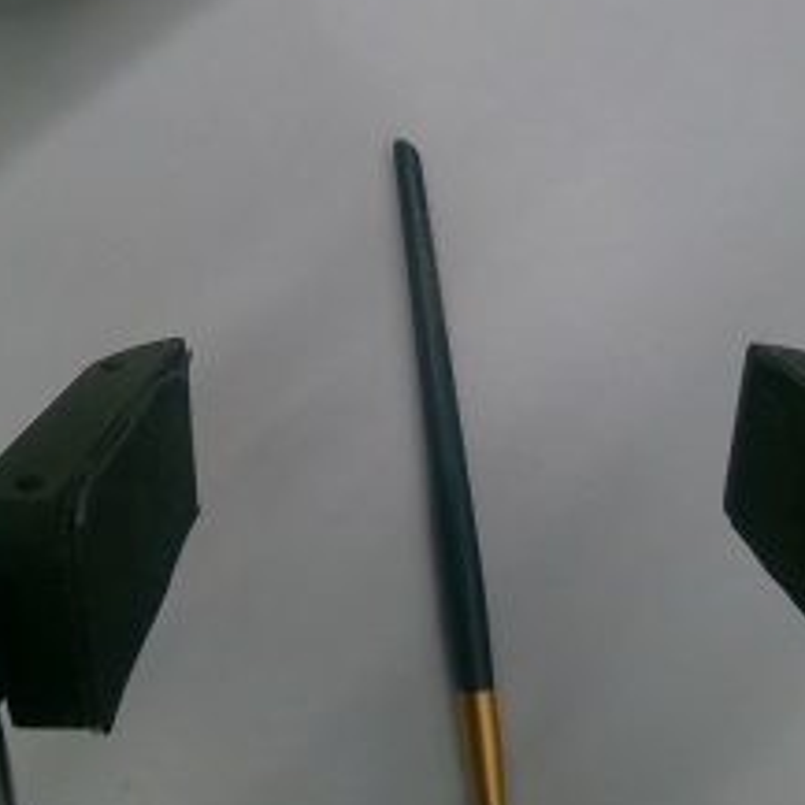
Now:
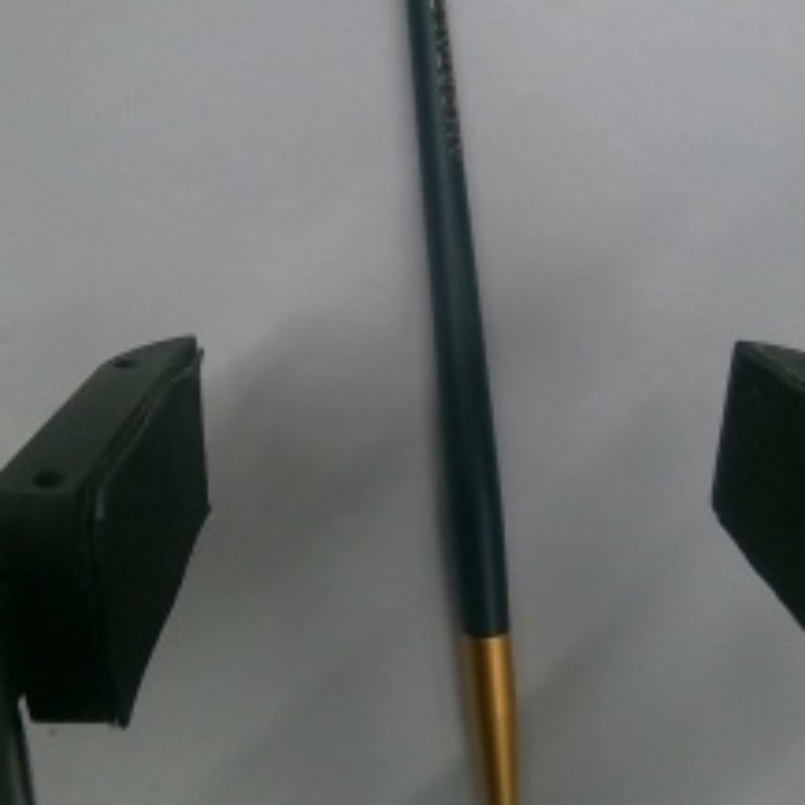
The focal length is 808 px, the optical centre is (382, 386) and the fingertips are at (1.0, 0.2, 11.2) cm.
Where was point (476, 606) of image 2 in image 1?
[465, 660]
